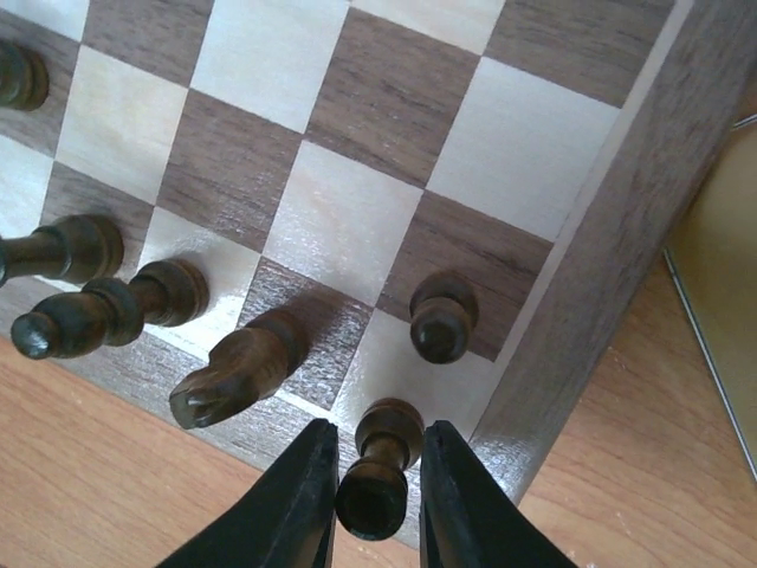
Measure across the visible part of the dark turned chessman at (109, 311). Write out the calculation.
Actual size ~ 1.4 cm
Edges: (100, 279), (119, 345)
Size in the image = sqrt((119 - 100)**2 + (345 - 279)**2) = 69 px
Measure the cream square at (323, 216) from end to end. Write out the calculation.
Actual size ~ 3.0 cm
Edges: (281, 199), (398, 248)
Size in the image = sqrt((398 - 281)**2 + (248 - 199)**2) = 127 px
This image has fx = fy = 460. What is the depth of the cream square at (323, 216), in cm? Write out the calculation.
Distance from the camera = focal length * actual size / size in the image = 460 * 3.0 / 127 = 10.9 cm
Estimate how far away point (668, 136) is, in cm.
9.3
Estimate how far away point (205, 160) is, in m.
0.11
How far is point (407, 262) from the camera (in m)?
0.11
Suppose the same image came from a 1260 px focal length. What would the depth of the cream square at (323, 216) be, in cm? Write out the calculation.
Distance from the camera = focal length * actual size / size in the image = 1260 * 3.0 / 127 = 29.8 cm
